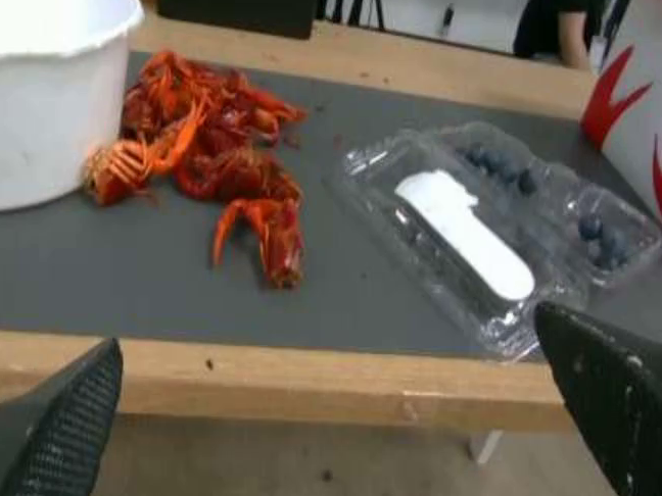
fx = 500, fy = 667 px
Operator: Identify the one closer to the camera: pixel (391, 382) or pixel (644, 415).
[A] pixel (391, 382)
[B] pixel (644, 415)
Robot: [B] pixel (644, 415)
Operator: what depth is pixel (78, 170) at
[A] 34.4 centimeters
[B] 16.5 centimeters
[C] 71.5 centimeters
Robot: [A] 34.4 centimeters
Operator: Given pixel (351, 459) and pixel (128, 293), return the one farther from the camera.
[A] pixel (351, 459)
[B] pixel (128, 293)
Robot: [A] pixel (351, 459)
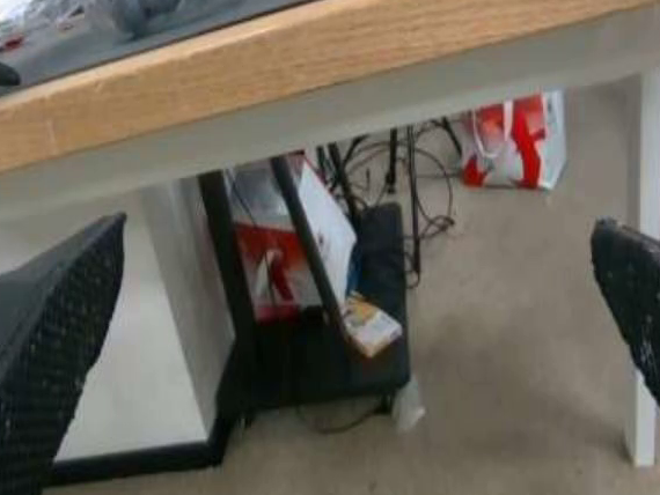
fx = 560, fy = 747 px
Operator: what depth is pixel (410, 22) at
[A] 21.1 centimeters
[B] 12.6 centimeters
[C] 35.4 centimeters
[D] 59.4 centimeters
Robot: [A] 21.1 centimeters
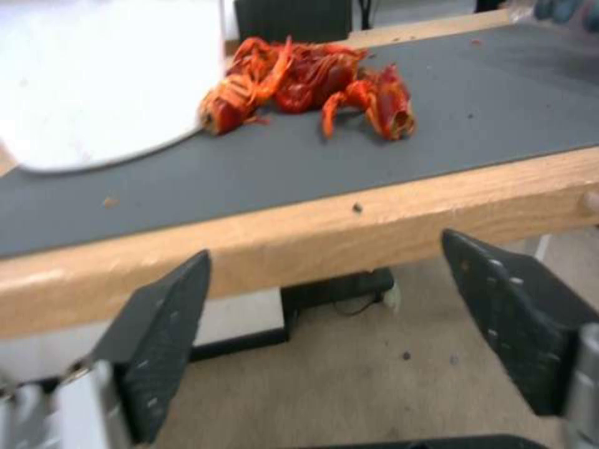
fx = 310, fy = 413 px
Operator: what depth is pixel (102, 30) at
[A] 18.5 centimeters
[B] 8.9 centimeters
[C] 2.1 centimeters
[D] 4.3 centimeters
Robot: [A] 18.5 centimeters
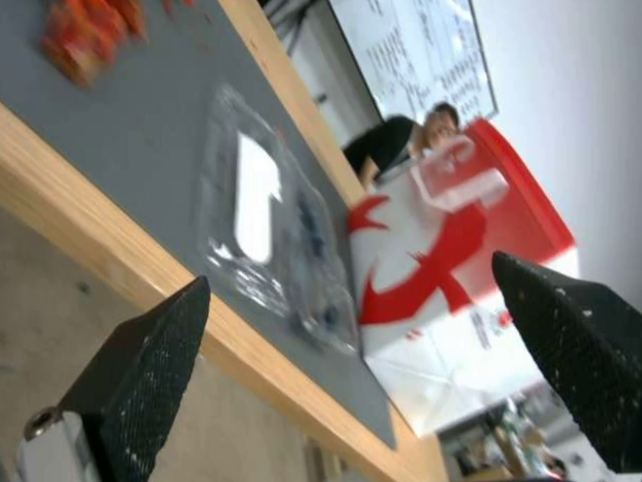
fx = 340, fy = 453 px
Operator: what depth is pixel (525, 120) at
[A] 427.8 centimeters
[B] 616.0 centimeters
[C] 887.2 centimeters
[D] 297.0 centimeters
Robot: [D] 297.0 centimeters
